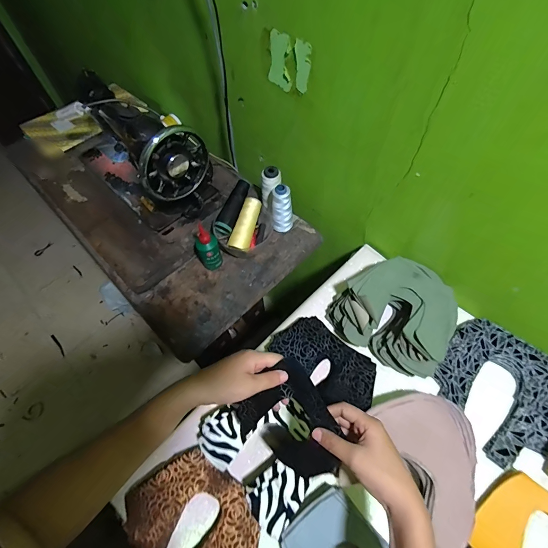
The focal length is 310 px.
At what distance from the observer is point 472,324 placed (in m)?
0.54

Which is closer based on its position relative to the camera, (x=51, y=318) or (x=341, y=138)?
(x=341, y=138)

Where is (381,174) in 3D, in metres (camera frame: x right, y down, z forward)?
(0.179, -0.165, 0.523)

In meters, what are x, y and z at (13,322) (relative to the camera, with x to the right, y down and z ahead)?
(-1.116, 0.208, 1.347)

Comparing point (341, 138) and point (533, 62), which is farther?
point (341, 138)

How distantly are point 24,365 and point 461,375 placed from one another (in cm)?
163.0

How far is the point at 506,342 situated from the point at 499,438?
0.15m

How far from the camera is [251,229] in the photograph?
637mm

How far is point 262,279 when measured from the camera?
643mm

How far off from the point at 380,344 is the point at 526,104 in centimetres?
36.7

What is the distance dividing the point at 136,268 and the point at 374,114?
0.50 metres

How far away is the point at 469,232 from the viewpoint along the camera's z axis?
0.47 m

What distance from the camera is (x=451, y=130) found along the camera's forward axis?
15.80 inches

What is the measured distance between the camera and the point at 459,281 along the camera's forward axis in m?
0.55

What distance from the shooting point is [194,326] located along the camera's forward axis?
1.947 feet

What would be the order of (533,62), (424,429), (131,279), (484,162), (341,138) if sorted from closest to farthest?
(533,62) → (484,162) → (424,429) → (341,138) → (131,279)

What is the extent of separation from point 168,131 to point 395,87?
0.35 meters

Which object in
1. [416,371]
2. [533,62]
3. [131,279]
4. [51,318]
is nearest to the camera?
[533,62]

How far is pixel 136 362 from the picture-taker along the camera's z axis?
4.272 ft

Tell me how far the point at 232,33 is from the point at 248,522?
762 millimetres

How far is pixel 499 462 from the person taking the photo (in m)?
0.45

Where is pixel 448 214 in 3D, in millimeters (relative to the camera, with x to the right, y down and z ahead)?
(266, -91, 478)

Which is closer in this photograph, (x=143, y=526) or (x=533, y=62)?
(x=533, y=62)
